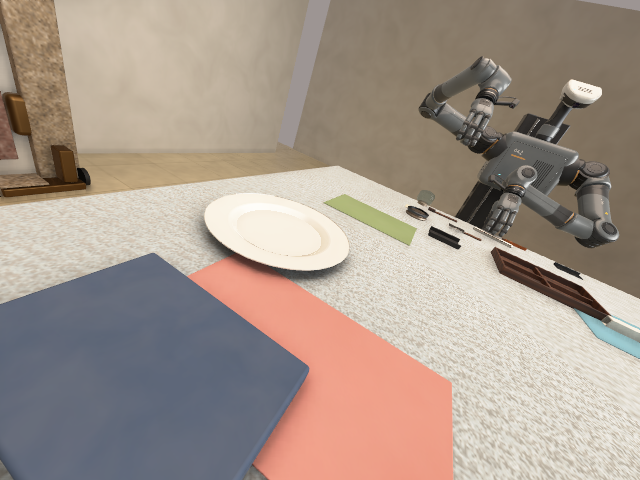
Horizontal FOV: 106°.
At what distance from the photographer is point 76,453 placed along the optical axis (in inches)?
5.23

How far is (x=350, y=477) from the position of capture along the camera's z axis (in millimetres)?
177

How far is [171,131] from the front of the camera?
2661 millimetres

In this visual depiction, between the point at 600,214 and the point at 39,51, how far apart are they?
2743 mm

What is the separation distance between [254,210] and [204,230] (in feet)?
0.398

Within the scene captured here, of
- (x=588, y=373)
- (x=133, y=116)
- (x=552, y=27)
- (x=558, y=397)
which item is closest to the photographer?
(x=558, y=397)

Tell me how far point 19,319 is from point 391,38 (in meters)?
5.147

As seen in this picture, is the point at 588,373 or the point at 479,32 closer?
the point at 588,373

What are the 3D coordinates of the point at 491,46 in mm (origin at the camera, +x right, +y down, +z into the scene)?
(2407, -2715, 3415)

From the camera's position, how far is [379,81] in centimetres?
415.4

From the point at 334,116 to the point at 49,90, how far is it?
403.9 centimetres

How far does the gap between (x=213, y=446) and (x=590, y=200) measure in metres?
1.418

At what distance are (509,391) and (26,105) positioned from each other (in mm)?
2338

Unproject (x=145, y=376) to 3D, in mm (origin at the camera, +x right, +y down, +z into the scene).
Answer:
(-124, 97, 173)

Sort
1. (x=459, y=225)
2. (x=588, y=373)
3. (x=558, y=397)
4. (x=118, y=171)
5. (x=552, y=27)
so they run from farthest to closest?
(x=552, y=27) > (x=118, y=171) > (x=459, y=225) > (x=588, y=373) > (x=558, y=397)

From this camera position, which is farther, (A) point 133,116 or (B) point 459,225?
(A) point 133,116

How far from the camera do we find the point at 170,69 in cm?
237.1

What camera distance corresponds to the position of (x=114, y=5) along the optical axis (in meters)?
1.849

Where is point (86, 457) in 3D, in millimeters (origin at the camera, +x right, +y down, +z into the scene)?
(-127, 119, 133)

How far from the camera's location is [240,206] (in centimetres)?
46.2

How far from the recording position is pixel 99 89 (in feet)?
6.564

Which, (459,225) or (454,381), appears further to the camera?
(459,225)

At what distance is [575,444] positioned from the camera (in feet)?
0.866
